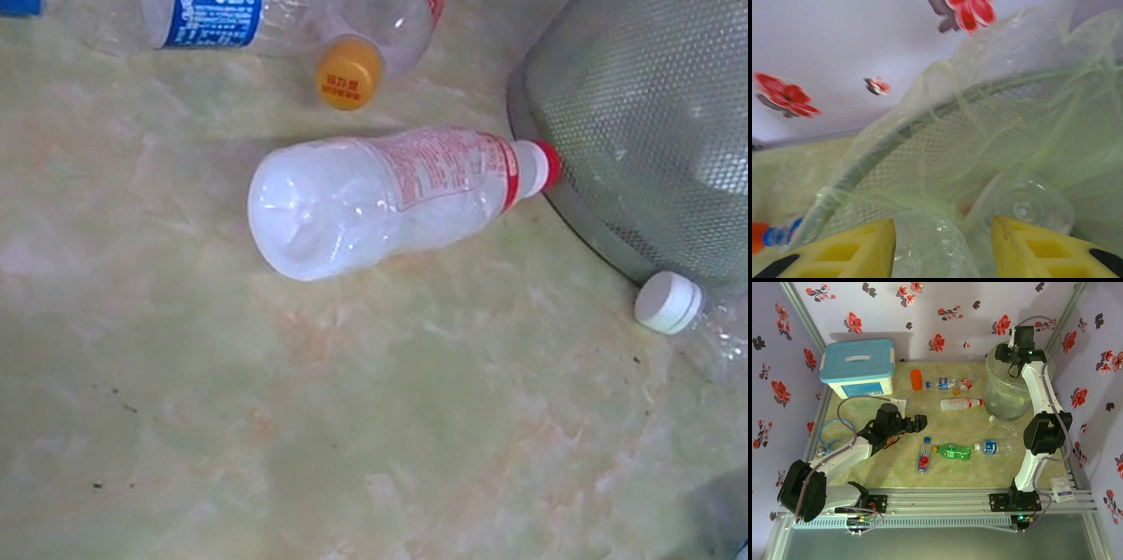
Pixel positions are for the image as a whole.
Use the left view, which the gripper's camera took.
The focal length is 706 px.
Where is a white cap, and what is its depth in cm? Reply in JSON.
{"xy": [670, 301], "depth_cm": 38.0}
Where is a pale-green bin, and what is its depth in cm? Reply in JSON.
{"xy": [708, 81], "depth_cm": 33.6}
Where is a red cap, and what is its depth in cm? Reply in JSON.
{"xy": [554, 165], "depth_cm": 39.1}
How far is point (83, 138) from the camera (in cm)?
29.6
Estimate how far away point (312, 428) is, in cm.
27.8
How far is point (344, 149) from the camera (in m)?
0.27
